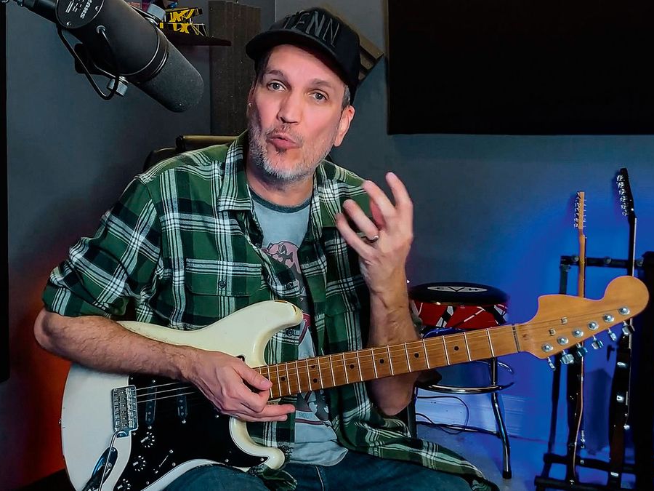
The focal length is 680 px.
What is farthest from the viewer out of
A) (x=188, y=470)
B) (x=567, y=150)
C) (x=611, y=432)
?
(x=567, y=150)

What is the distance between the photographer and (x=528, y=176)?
298cm

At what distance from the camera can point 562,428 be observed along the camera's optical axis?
3012 millimetres

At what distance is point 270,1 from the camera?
3368 millimetres

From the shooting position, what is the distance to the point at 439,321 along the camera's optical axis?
2.43m

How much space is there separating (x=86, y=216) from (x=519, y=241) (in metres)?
1.81

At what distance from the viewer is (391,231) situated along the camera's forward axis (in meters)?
1.28

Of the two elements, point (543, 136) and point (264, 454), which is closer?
point (264, 454)

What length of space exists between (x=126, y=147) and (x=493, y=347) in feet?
5.47

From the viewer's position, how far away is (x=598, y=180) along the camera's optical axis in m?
2.88

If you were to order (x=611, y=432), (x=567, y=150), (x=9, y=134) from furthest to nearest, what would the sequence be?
(x=567, y=150) > (x=611, y=432) > (x=9, y=134)

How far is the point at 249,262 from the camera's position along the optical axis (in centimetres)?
146

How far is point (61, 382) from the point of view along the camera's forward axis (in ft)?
7.33

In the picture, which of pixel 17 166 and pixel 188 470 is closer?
pixel 188 470

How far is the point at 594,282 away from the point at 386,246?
6.21 ft

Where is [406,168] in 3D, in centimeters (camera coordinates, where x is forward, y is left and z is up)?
(319, -37, 36)

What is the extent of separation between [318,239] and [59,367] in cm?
119

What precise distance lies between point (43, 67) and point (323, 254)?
1.14 metres

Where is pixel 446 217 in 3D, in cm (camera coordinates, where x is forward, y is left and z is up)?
(313, -54, 13)

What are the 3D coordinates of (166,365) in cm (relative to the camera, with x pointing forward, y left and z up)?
(132, 31, -23)

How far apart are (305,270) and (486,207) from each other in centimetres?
175

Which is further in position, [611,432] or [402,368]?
[611,432]

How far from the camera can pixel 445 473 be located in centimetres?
136
